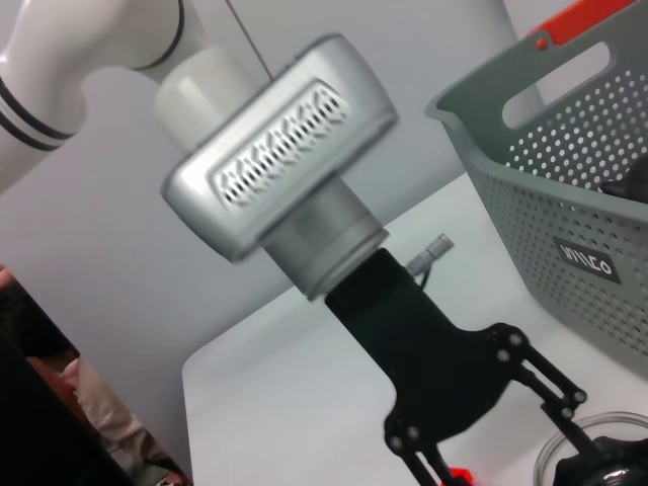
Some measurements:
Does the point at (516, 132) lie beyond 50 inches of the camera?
No

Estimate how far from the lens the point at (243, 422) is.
24.2 inches

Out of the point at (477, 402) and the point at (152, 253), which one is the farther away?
The point at (152, 253)

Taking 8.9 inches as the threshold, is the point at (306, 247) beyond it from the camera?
Yes

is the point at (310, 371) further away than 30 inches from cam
No

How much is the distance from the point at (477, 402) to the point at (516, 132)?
11.6 inches

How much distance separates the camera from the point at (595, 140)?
21.7 inches

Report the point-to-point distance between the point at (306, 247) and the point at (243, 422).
14.3 inches

